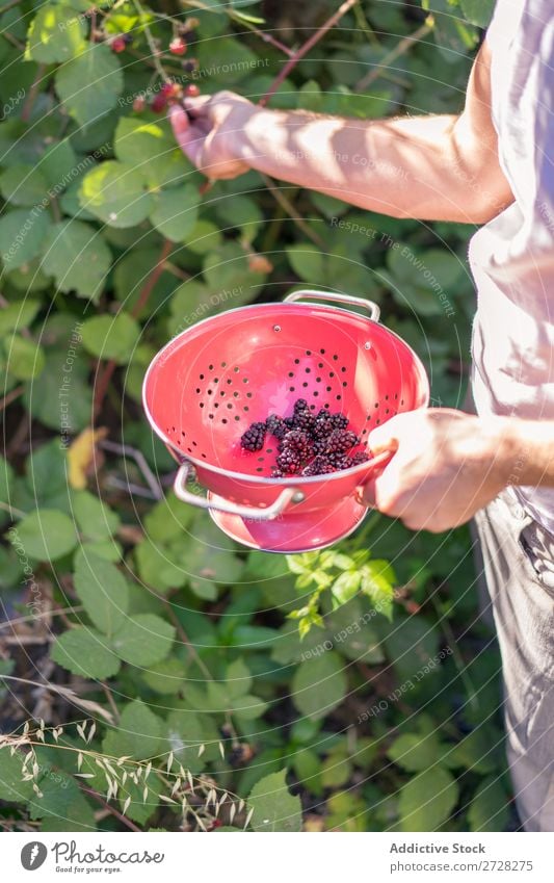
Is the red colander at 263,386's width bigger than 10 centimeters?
yes
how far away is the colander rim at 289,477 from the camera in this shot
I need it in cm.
104.7 centimeters
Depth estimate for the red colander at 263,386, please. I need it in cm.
120.8 centimeters
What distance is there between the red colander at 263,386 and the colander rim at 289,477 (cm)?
18.1 centimeters
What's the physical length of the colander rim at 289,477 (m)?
0.209 meters
